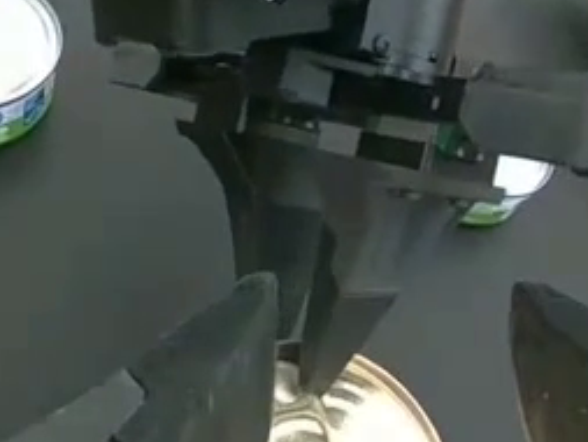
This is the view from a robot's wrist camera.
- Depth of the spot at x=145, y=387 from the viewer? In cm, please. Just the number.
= 7.3
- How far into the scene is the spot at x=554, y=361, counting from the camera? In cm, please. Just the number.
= 8.7
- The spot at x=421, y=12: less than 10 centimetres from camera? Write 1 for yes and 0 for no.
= 0
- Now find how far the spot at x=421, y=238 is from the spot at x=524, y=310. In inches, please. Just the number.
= 4.5
